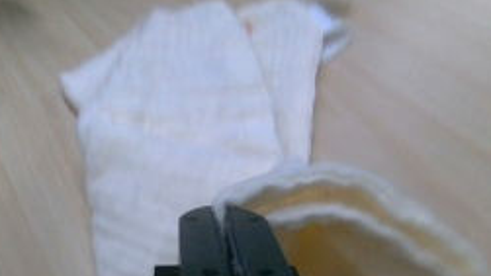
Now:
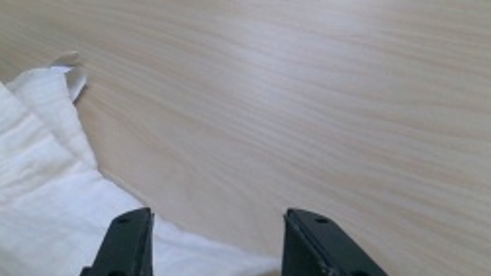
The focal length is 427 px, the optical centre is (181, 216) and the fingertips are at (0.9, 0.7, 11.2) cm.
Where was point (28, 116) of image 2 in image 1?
[258, 86]
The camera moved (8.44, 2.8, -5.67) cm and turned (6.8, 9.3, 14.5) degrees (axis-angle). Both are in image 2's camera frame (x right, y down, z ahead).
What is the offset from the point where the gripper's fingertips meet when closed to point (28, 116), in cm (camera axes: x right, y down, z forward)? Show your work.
In image 1: (258, 86)
Lens distortion: small
With the camera's turn undone = (258, 86) rotated by (-6.8, -9.3, -14.5) degrees = (160, 134)
Parallax in x = 160 - 28 = 132 px
Pixels from centre = 160 - 181 = -21 px
Depth = (focal length * move right - pixels from centre * move ahead) / parallax = (427 * 8.44 - (-21) * (-5.67)) / 132 = (3603.88 - 119.07) / 132 = 3484.81 / 132 = 26.4 cm
Right of the camera = (x - centre x) * depth / focal length = (28 - 181) * 26.4 / 427 = -9.5 cm
Down from the camera = (y - centre y) * depth / focal length = (116 - 216) * 26.4 / 427 = -6.2 cm
Offset = (right, down, depth) - fingertips = (-9.5, -6.2, 26.4) - (0.9, 0.7, 11.2) = (-10.4, -6.9, 15.2) cm
Between the fingers? no
